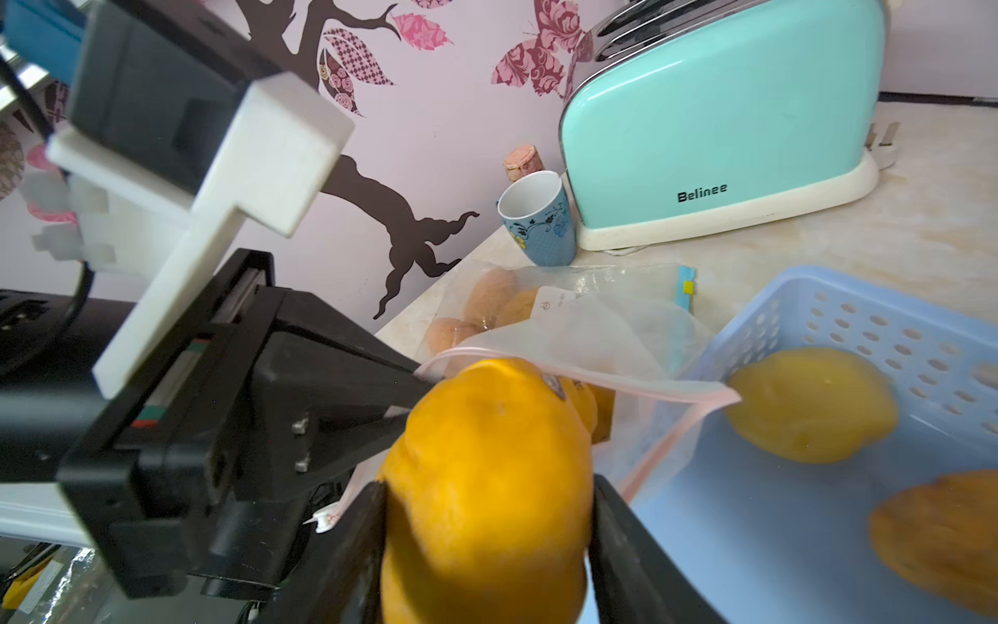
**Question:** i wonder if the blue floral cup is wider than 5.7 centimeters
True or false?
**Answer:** True.

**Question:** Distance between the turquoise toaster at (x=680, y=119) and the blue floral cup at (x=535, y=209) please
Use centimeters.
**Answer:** 17.5

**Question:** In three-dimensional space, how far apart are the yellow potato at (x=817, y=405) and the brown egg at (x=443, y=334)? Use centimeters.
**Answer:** 30.6

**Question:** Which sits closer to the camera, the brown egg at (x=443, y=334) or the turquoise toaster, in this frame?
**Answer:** turquoise toaster

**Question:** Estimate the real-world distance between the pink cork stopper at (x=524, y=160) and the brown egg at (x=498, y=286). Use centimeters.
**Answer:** 15.7

